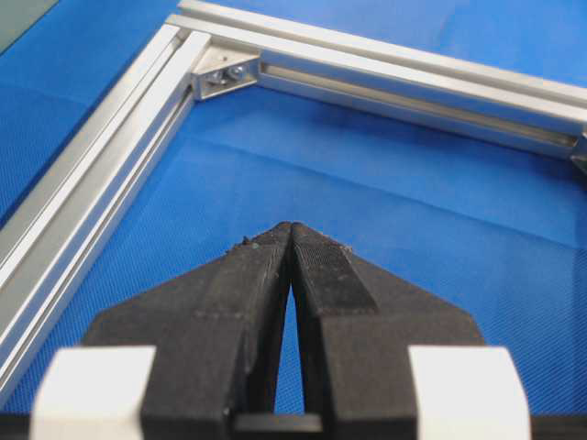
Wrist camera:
the spot at pixel <426, 67> further than 600 millimetres from cam
(Y/N)
N
Distance, the spot at pixel <304, 163> to the spot at pixel <508, 137> in mm?
Around 113 millimetres
Depth to the spot at pixel <304, 163>, please. (Unit: mm)
Around 306 millimetres
